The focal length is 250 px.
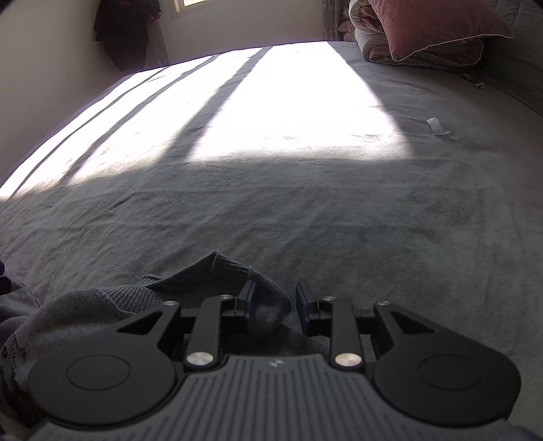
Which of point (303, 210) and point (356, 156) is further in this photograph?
point (356, 156)

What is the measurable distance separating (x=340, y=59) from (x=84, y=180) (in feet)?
2.68

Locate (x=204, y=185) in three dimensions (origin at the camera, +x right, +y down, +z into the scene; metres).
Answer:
(-0.079, -0.045, 0.275)

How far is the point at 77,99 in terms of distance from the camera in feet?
4.47

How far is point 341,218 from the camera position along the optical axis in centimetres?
21.1

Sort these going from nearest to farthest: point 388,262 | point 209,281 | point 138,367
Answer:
point 138,367
point 209,281
point 388,262

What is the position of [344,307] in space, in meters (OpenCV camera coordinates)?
(0.026, 0.030, 0.086)

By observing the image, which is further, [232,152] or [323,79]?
[323,79]

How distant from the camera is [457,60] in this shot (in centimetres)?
53.9

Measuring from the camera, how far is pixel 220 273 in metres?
0.15

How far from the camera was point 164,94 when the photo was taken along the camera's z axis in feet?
2.14

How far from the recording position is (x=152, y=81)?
0.94 metres

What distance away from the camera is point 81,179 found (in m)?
0.35

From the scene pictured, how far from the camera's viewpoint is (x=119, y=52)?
1.49m

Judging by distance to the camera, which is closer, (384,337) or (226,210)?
(384,337)

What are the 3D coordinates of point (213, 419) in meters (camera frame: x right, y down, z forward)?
(-0.012, 0.038, 0.038)

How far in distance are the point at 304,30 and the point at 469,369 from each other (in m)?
2.44

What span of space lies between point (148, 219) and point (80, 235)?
109 mm

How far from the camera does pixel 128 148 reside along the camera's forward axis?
1.307ft

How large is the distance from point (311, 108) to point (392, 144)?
166mm

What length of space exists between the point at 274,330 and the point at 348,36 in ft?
6.66

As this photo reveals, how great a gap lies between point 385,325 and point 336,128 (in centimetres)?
31.3

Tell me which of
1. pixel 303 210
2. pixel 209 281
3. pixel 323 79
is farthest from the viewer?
pixel 323 79
